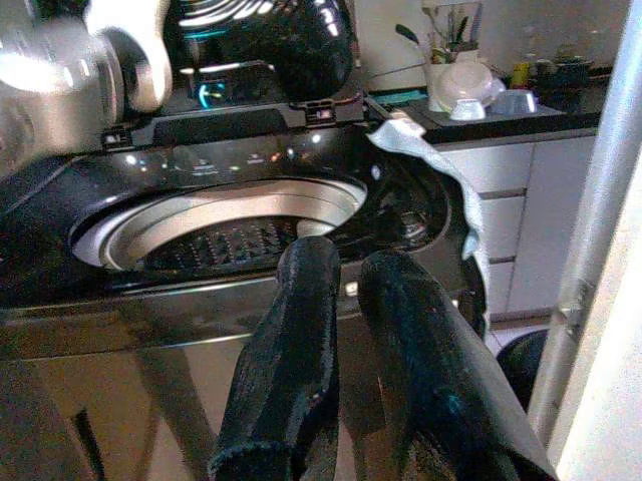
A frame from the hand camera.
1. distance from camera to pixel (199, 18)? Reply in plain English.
The camera is 23.0 inches from pixel (199, 18).
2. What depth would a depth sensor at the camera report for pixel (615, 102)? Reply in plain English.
10.9 inches.
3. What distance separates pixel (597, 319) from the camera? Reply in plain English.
Maybe 12.7 inches.
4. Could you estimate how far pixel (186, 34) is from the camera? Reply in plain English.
Pixel (186, 34) sits about 23.5 inches away.
